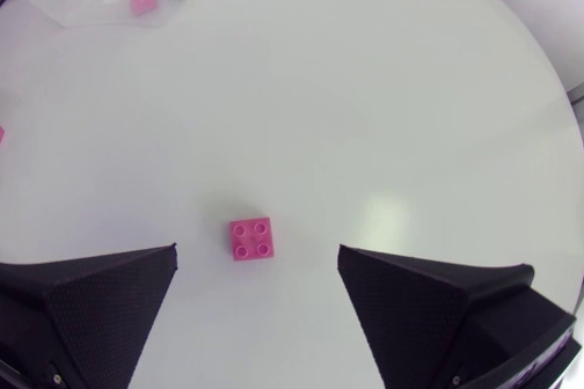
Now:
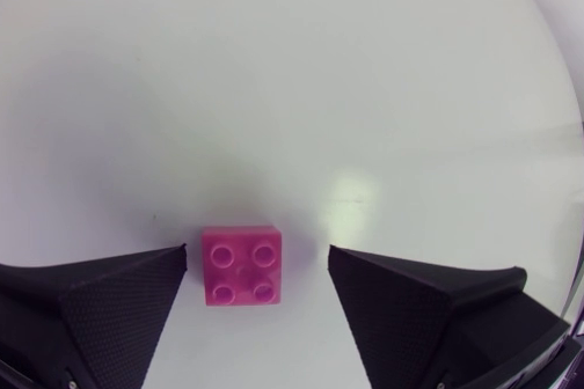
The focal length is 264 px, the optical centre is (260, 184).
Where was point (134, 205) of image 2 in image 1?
[193, 215]
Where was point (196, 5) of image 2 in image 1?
[212, 99]
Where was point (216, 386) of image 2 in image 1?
[245, 331]
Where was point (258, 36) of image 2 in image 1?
[250, 114]
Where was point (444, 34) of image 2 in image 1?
[379, 73]
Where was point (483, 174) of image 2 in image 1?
[425, 167]
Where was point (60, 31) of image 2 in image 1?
[130, 118]
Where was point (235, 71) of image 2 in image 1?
[240, 137]
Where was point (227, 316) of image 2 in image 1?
[249, 276]
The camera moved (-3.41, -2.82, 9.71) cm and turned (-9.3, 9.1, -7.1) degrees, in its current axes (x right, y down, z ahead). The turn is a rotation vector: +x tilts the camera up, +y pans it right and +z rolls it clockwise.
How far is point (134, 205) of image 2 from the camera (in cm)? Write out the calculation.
In image 1: (193, 215)
Lens distortion: too large to triangulate
Depth ≈ 11.4 cm
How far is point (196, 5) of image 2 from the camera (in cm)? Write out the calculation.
In image 1: (212, 99)
Lens distortion: too large to triangulate
Depth ≈ 11.6 cm
